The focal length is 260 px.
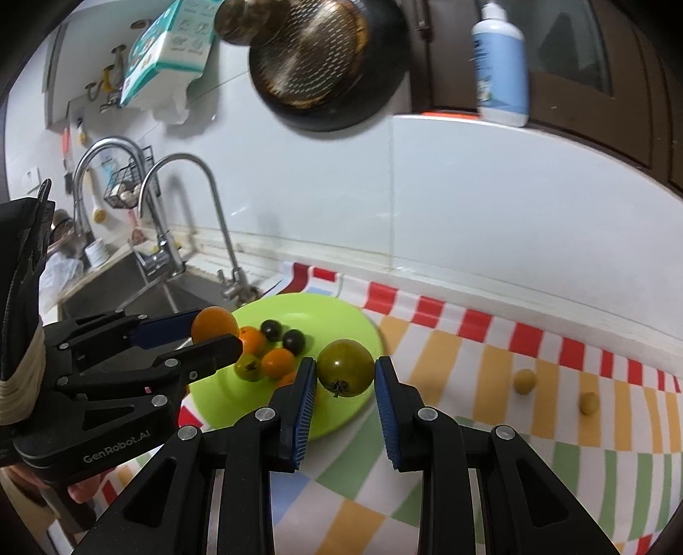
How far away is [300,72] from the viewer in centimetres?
21.4

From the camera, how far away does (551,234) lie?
223 mm

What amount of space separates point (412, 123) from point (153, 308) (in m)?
0.56

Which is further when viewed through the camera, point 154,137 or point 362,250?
point 154,137

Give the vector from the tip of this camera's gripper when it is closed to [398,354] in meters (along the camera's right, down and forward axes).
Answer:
(0.058, 0.032, 0.161)

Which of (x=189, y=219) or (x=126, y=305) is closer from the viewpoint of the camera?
(x=126, y=305)

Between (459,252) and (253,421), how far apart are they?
29.8 cm

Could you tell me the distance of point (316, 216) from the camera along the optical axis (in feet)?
1.23

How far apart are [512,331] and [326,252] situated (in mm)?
290

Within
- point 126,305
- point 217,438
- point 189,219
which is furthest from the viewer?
point 189,219

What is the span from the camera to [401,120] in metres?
0.24

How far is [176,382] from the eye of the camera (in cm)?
10.0

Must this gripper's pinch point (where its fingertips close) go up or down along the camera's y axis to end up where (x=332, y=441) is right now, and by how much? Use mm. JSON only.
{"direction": "down", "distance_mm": 95}

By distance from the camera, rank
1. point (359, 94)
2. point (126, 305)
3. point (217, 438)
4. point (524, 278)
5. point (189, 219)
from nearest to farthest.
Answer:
1. point (217, 438)
2. point (359, 94)
3. point (524, 278)
4. point (126, 305)
5. point (189, 219)

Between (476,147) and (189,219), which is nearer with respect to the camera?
(476,147)

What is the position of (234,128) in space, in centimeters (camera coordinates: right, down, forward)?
(-18.6, -27.7, 34.8)

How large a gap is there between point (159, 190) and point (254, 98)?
0.47 metres

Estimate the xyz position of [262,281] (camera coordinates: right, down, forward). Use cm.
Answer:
(-14.4, -2.0, 44.0)

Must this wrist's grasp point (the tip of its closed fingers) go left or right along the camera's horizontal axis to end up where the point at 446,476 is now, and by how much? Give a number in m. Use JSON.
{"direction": "right", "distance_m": 0.023}

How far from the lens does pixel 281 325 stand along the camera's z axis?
31.3 centimetres

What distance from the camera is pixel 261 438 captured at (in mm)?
65

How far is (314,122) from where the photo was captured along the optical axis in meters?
0.27

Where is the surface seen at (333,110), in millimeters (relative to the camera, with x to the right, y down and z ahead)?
(-14, -204, 242)

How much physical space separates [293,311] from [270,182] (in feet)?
0.68

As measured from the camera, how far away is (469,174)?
0.24 metres

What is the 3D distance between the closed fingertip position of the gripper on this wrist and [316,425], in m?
0.12

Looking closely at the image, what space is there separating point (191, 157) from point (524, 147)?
0.38m
